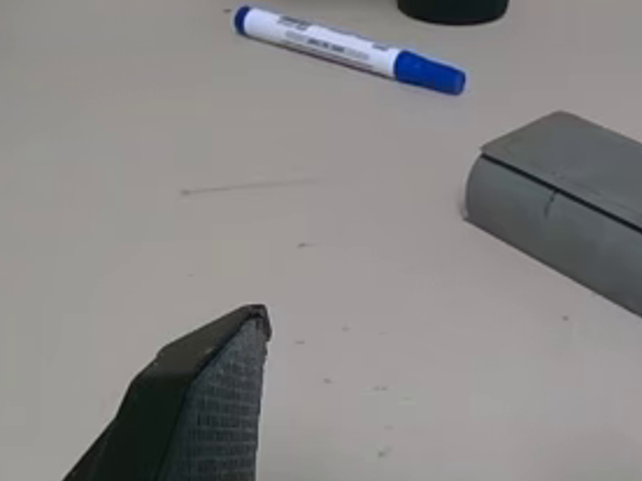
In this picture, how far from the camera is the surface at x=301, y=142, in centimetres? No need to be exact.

38 cm

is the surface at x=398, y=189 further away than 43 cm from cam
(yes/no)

no

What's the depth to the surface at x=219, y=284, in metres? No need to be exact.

0.30 m

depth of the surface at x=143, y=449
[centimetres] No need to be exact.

10 cm

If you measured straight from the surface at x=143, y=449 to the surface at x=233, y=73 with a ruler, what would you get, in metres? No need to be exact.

0.36 m

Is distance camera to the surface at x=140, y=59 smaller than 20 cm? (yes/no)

no

